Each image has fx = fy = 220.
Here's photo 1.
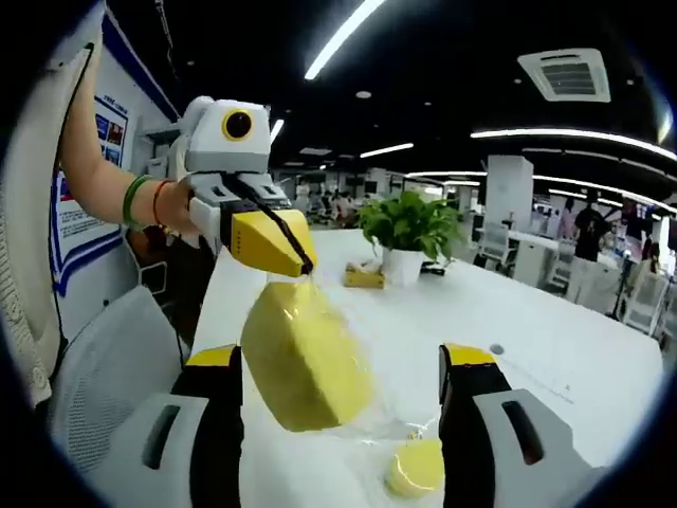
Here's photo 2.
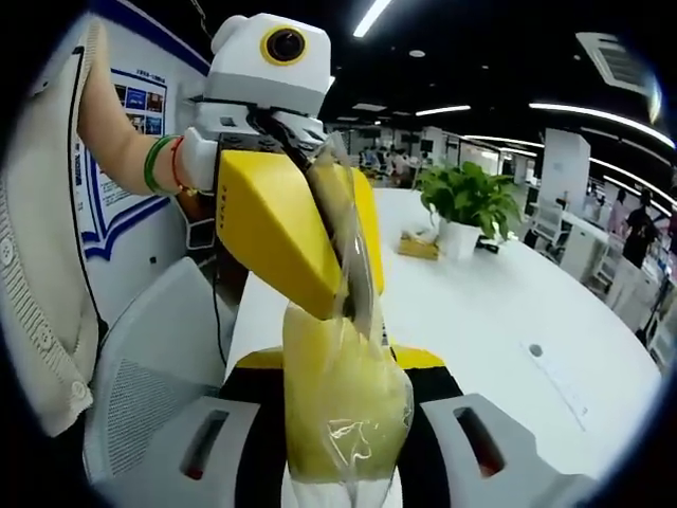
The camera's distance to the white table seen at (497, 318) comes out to 41.2 centimetres.
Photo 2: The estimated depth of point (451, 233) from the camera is 64.0 centimetres.
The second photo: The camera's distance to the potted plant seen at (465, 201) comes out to 54.3 centimetres.
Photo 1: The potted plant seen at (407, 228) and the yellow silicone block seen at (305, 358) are 61.8 centimetres apart.
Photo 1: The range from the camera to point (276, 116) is 381.0 centimetres.
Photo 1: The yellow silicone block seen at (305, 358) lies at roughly 9.2 centimetres from the camera.
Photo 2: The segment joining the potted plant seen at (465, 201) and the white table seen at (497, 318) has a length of 32.4 centimetres.
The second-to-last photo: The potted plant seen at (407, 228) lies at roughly 65.8 centimetres from the camera.
